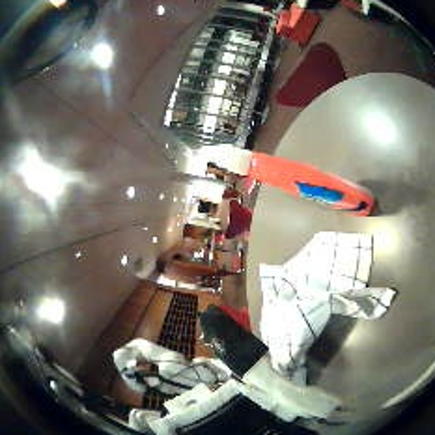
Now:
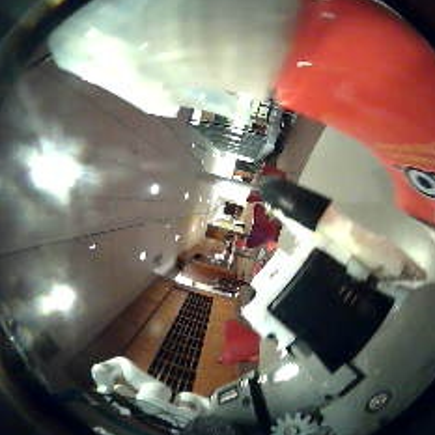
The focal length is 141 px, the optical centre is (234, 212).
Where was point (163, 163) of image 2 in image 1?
[138, 165]
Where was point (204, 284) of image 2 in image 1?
[187, 283]
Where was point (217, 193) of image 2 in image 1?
[191, 192]
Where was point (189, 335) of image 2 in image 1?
[180, 333]
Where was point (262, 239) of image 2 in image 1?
[239, 231]
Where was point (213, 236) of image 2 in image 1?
[191, 235]
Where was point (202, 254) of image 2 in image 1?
[181, 254]
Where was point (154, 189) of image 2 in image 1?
[131, 192]
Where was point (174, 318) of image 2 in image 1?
[163, 318]
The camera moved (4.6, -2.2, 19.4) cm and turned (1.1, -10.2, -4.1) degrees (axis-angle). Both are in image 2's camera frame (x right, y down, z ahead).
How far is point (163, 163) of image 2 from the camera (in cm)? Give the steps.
Match in image 1: (138, 165)
Lens distortion: too large to triangulate
Depth ≈ 331.9 cm
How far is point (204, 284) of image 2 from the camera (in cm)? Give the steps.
Match in image 1: (187, 283)
Lens distortion: too large to triangulate
Depth ≈ 496.2 cm
